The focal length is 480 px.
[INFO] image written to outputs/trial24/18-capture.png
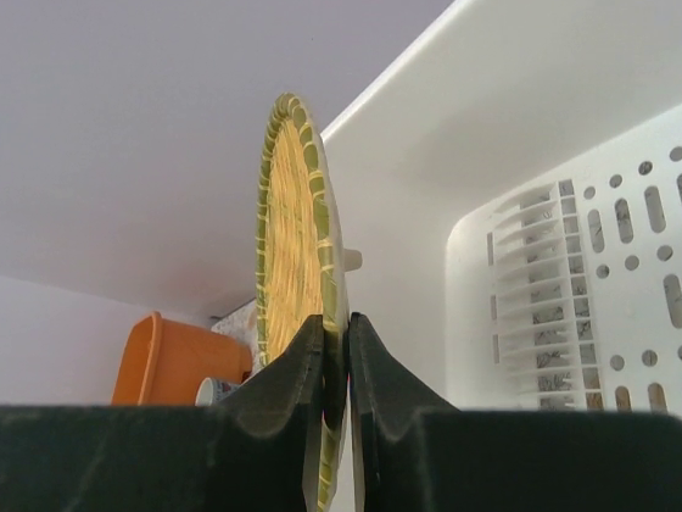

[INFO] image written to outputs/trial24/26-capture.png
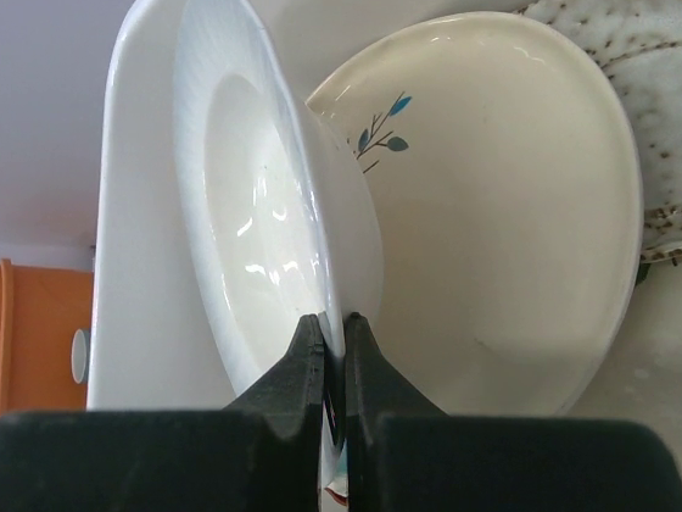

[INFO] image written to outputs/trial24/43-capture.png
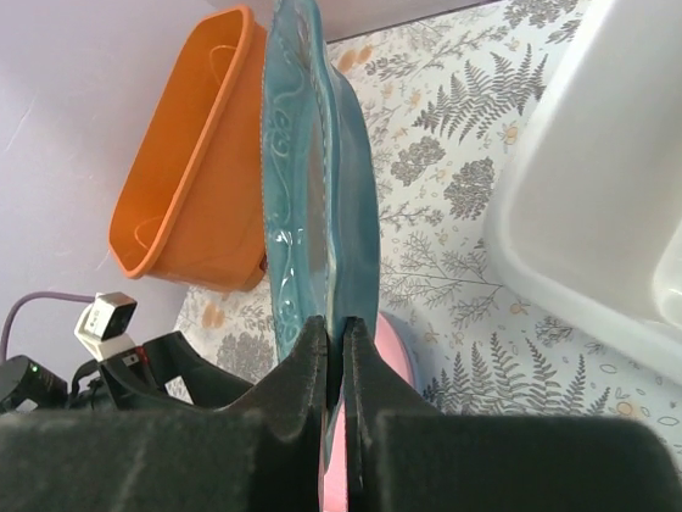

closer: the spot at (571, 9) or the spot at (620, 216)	The spot at (620, 216)
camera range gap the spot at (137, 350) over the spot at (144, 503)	466 millimeters
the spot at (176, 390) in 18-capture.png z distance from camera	702 millimeters
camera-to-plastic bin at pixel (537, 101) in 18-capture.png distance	296 millimeters
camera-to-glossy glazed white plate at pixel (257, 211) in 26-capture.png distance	225 millimeters
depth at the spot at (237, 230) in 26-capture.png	233 millimeters
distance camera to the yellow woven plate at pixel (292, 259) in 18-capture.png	212 millimeters
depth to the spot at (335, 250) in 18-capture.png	130 millimeters
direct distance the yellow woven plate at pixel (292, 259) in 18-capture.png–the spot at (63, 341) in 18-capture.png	881 millimeters
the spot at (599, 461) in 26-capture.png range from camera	32 millimeters
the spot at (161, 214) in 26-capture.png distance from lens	276 millimeters
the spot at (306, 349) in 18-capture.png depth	111 millimeters
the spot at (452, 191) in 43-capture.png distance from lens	473 millimeters
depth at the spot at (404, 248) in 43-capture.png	496 millimeters
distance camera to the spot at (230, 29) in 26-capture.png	168 millimeters
